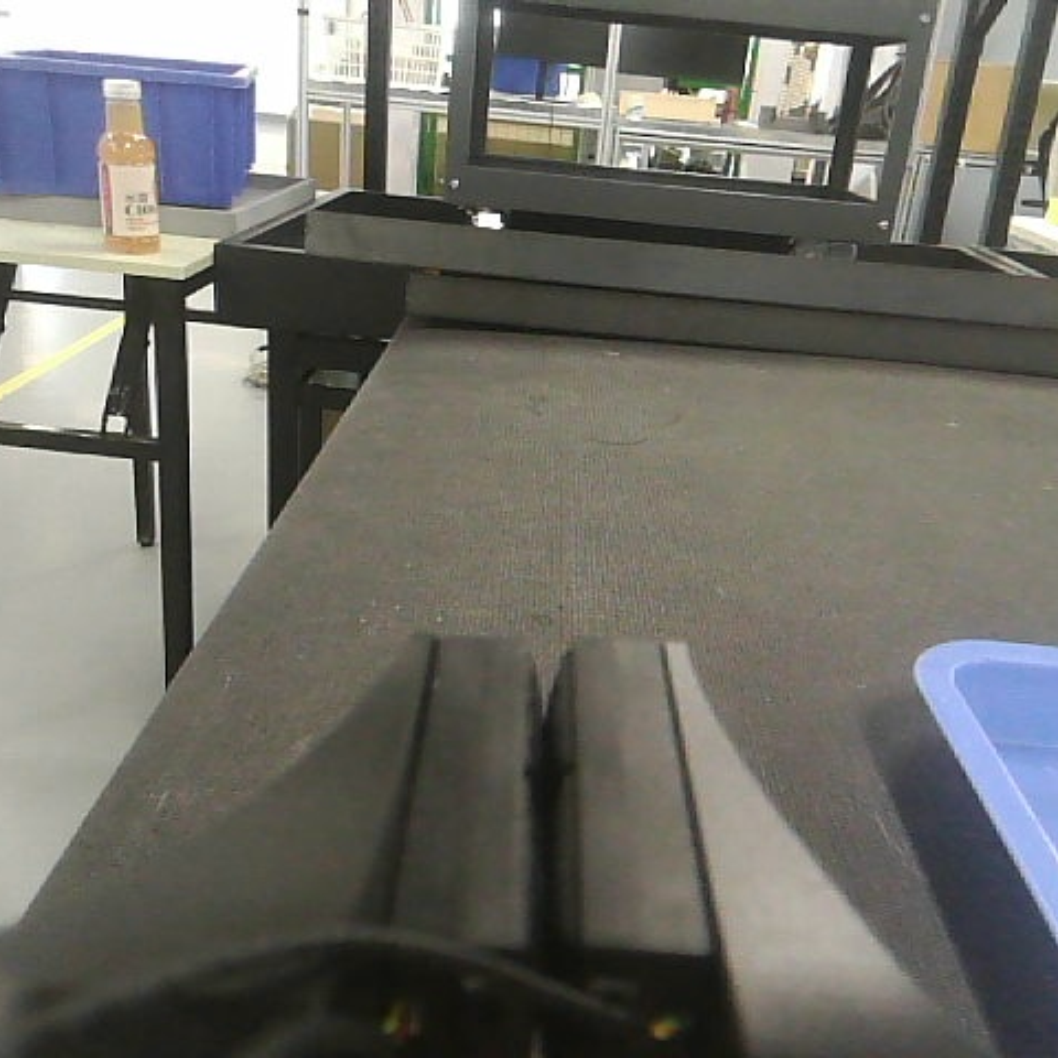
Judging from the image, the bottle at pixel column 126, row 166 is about 0.2 m long.
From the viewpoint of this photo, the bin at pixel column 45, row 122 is 1.3 m away.
